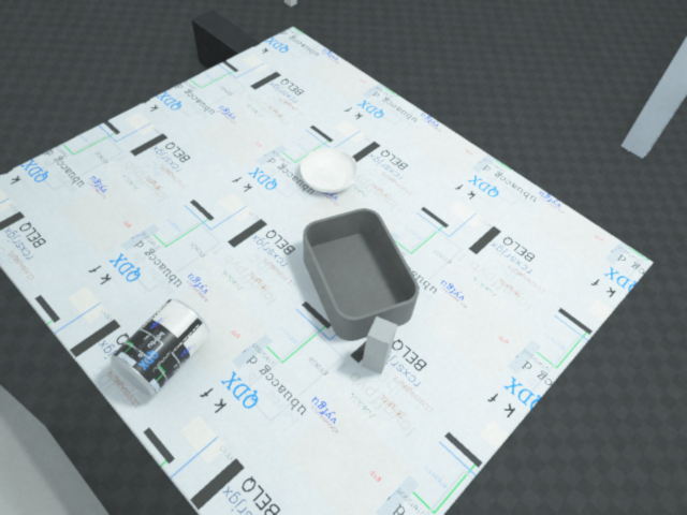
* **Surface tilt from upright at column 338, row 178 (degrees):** 89
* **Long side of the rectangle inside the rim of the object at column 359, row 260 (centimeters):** 17
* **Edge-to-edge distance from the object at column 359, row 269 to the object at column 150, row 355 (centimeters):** 17
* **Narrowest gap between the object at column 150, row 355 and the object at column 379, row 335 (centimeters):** 21
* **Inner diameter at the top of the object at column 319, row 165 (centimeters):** 10
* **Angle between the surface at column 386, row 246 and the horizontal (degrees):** 89
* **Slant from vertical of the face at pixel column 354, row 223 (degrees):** 0
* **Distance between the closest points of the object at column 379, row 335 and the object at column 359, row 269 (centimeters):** 2
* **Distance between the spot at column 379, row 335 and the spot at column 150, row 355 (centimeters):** 29
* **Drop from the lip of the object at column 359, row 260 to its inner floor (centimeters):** 6
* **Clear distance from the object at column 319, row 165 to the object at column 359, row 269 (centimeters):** 8
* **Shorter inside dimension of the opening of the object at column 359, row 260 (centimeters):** 12
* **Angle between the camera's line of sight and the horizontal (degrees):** 54
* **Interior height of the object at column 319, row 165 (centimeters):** 2
